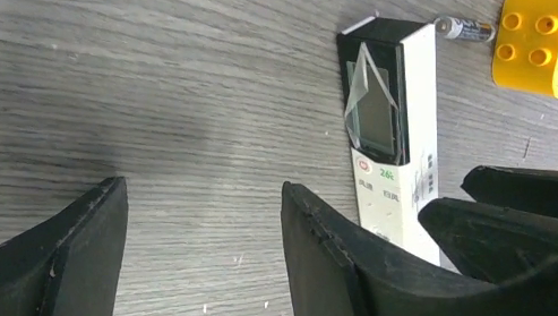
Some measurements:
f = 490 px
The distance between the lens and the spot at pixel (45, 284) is 7 centimetres.
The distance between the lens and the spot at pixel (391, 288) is 7 centimetres.
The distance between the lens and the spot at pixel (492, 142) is 32 centimetres.
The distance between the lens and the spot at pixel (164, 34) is 14 centimetres.
